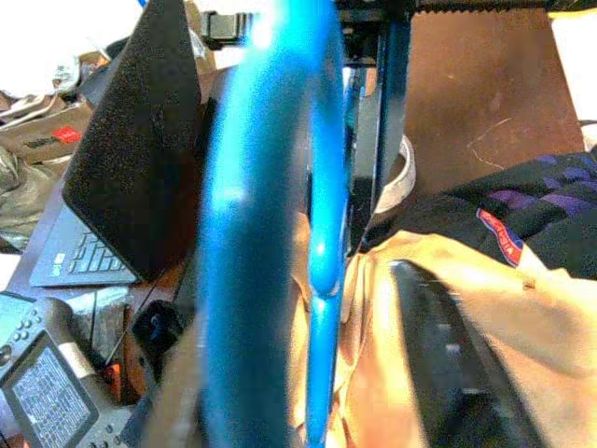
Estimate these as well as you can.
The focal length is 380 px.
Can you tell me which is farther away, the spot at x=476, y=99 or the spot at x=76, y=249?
The spot at x=76, y=249, I'd say.
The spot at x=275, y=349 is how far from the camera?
Close to 0.048 m.
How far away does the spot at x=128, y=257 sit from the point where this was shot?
The depth is 0.350 m.
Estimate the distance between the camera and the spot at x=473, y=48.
I'd say 0.423 m.
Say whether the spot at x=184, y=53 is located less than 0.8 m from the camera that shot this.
yes
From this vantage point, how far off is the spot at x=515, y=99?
The spot at x=515, y=99 sits about 0.374 m away.
